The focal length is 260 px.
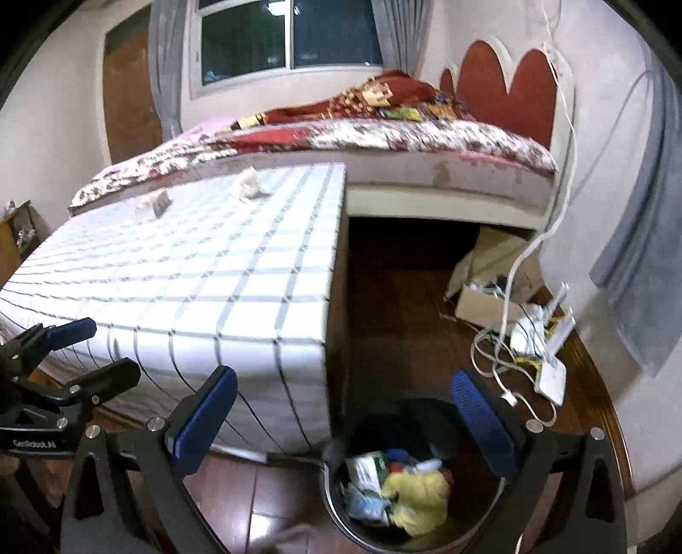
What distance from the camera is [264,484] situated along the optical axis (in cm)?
41.2

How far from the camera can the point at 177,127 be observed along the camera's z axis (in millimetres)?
1563

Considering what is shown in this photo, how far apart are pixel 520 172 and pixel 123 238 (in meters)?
1.001

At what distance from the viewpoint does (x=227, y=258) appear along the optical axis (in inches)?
9.83

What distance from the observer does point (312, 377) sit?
176mm

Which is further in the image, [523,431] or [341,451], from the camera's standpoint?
[341,451]

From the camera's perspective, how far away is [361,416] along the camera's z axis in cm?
31.7

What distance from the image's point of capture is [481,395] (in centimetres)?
8.2

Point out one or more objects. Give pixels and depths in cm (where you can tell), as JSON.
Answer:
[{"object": "yellow cloth", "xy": [420, 499], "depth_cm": 27.8}, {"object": "cardboard box", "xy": [489, 290]}, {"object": "bed", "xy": [383, 141], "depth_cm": 58.2}, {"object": "black round bin", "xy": [470, 490], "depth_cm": 27.8}]

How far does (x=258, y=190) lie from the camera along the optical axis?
1.300ft

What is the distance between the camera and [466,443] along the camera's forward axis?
322 mm

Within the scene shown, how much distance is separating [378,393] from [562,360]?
23.46 inches

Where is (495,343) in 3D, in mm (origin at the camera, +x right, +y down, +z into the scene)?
(452, 147, 676)

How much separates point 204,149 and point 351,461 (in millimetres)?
828

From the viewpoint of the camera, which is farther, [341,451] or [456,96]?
[456,96]

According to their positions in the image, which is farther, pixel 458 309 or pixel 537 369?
pixel 458 309

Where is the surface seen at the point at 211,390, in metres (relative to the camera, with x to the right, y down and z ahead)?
(-0.049, 0.036, 0.085)

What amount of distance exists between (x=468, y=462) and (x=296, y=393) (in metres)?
0.319
